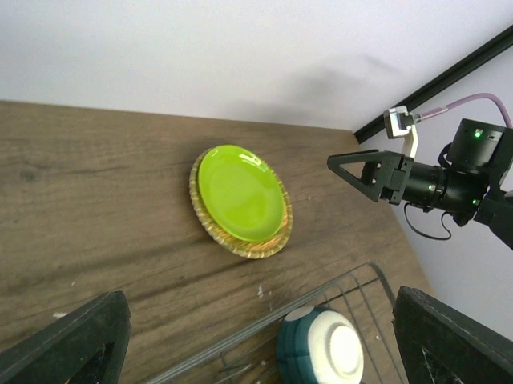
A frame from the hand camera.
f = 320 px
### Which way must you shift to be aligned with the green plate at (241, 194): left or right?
Left.

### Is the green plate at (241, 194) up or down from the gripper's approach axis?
Down.

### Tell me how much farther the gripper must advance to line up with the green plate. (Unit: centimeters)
35.1 centimeters.

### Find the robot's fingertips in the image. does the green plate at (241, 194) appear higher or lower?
Higher.

